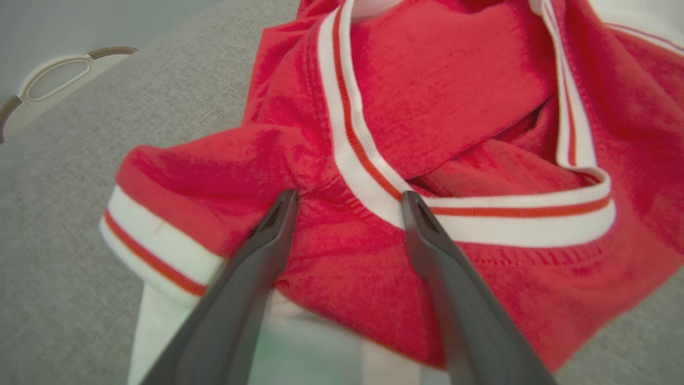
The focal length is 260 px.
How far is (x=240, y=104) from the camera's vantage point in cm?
13.3

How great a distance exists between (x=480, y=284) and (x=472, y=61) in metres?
0.094

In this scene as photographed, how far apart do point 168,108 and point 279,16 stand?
0.319ft

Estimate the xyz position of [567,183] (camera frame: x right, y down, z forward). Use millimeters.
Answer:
(88, 1, 99)

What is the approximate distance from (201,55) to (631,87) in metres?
0.214

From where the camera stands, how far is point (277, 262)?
0.079m

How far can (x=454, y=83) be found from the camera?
0.109 m

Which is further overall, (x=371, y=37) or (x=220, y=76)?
(x=220, y=76)

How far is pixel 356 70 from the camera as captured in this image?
0.110 m

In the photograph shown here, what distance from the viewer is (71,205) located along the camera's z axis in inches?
4.11

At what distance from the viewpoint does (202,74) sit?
0.471 ft

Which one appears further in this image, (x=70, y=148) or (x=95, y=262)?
(x=70, y=148)

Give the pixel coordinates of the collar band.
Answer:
(374,176)

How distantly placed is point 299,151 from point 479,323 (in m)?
0.078

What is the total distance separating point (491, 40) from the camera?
11.5 cm

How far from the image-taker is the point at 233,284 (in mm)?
64

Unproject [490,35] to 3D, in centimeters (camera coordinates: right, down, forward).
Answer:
(6.7, -6.6, 11.6)

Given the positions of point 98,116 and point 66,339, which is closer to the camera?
point 66,339
